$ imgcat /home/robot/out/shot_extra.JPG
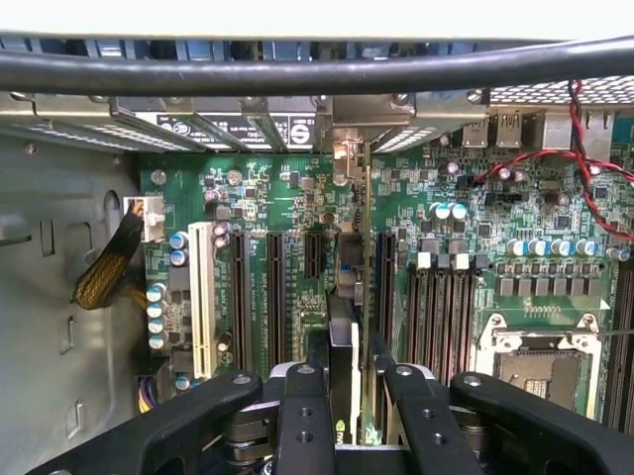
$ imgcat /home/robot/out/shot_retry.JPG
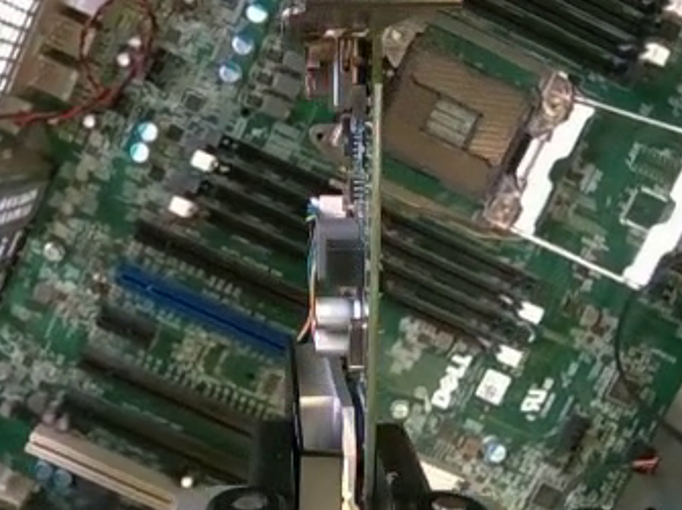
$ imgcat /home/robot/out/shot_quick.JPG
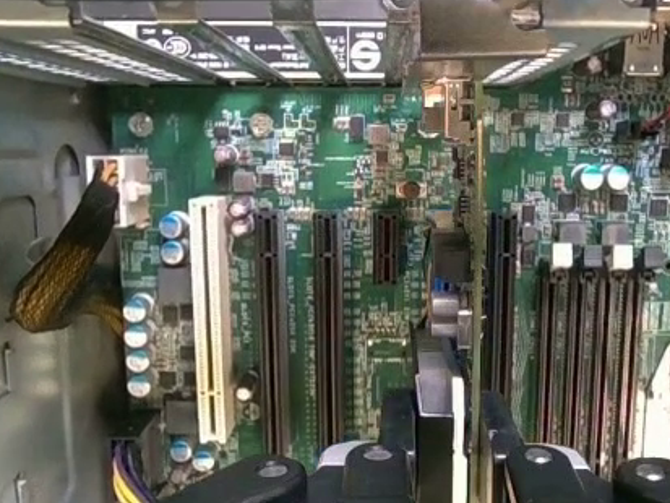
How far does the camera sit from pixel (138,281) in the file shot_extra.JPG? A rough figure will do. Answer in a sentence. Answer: Pixel (138,281) in the file shot_extra.JPG has a depth from the camera of 22 centimeters.
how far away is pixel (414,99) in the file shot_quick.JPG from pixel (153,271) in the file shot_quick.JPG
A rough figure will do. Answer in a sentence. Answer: The segment joining pixel (153,271) in the file shot_quick.JPG and pixel (414,99) in the file shot_quick.JPG has a length of 11 centimeters.
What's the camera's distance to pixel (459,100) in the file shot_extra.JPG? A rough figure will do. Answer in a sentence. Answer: Pixel (459,100) in the file shot_extra.JPG appears at a camera distance of 11 centimeters.
